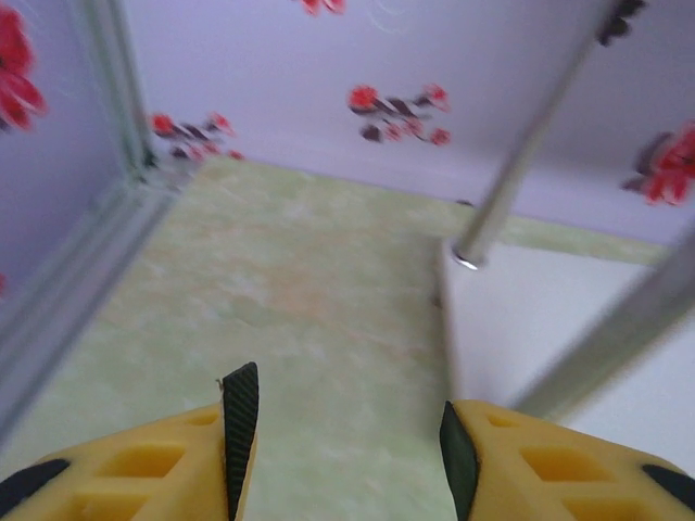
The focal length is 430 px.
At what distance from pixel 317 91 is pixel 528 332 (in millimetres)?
317

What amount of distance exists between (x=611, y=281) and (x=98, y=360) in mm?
422

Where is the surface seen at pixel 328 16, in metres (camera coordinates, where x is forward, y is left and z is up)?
(0.398, 0.018, 0.229)

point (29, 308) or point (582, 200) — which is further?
point (582, 200)

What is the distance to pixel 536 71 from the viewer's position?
40.2cm

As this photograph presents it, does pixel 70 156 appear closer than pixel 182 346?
No

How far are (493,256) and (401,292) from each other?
93 mm

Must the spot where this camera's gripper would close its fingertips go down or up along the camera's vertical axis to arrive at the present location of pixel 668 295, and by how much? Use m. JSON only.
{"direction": "up", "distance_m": 0.019}

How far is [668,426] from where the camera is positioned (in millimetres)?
277

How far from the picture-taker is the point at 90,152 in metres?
0.461

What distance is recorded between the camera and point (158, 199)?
0.475 m

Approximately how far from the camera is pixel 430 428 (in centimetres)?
32.2

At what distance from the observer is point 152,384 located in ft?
1.036

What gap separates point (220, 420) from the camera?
0.077 m

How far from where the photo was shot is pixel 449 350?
0.310 m

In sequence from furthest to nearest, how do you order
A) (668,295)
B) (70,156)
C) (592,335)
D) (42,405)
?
(70,156) → (42,405) → (592,335) → (668,295)

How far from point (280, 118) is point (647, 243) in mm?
461

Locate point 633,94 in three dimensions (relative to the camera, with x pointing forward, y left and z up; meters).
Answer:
(0.405, -0.275, 0.158)

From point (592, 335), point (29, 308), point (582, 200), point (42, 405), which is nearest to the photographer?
point (592, 335)

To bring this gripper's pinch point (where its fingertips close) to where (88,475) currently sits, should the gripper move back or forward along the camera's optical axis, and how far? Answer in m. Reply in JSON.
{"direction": "back", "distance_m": 0.036}

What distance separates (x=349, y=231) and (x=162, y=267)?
0.188 m

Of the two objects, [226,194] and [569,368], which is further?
[226,194]

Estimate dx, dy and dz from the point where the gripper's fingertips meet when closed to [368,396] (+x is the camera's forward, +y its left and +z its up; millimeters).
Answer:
(237, -16, -77)

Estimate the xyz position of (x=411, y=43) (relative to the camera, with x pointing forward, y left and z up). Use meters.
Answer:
(0.404, -0.061, 0.206)

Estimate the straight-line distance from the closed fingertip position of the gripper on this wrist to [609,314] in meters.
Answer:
0.117

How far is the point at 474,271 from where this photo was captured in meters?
0.349

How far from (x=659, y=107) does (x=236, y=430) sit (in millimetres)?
496
